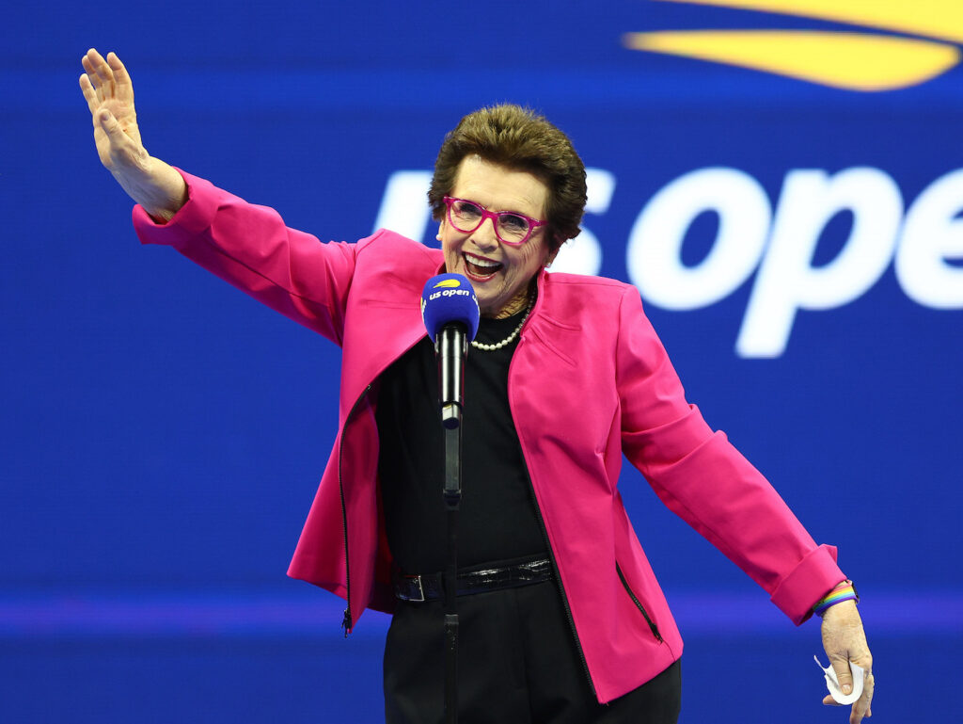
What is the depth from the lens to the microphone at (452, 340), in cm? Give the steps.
Edge pixels: (429, 278), (456, 426)
Physical size across the line of sight: about 18.8 cm
Size in the image = sqrt((456 - 429)^2 + (426 - 278)^2) = 150 px
Focal length: about 8270 px
Distance = focal length * physical size / size in the image = 8270 * 18.8 / 150 = 1036.5 cm
